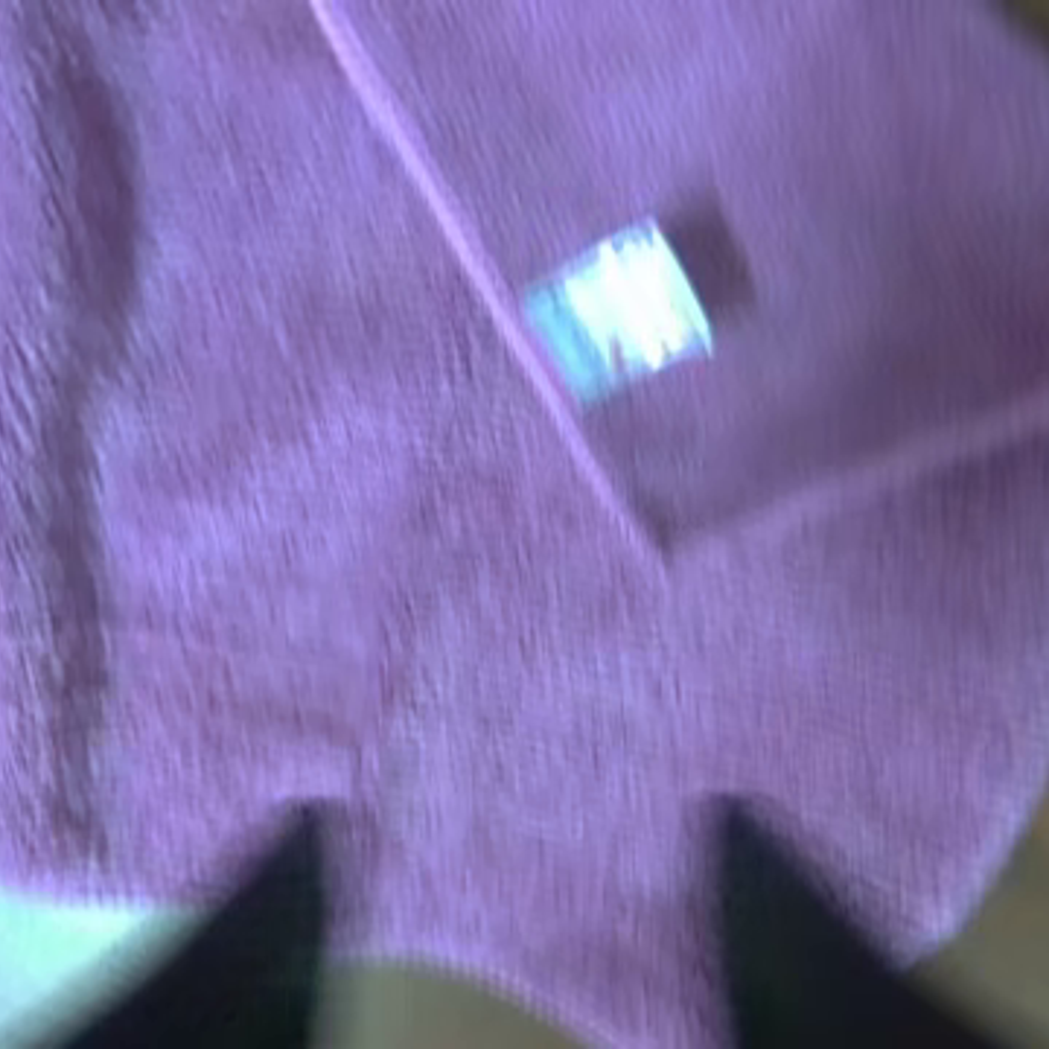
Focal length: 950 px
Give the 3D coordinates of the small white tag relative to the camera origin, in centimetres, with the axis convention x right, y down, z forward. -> (1.9, -3.9, 17.7)
